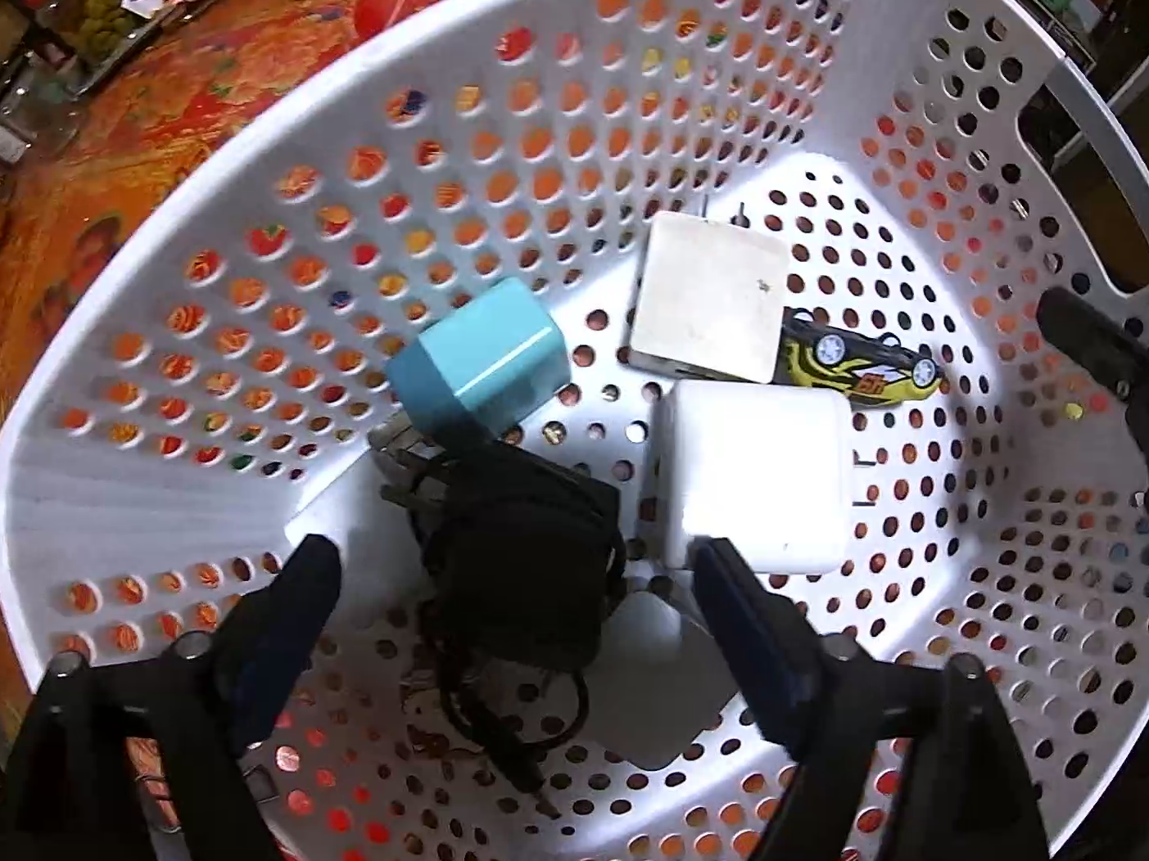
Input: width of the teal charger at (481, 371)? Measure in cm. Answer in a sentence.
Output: The span of the teal charger at (481, 371) from edge to edge is 5.3 cm.
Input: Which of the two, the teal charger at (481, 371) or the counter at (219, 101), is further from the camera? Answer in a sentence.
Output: Measured from the camera, the farther of the teal charger at (481, 371) and the counter at (219, 101) is the counter.
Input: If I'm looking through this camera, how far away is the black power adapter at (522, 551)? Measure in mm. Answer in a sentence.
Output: Along the camera's viewing axis, the black power adapter at (522, 551) is 133 mm out.
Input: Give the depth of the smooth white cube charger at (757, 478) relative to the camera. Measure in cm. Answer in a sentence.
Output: Measured from the camera, the smooth white cube charger at (757, 478) is 13.8 cm away.
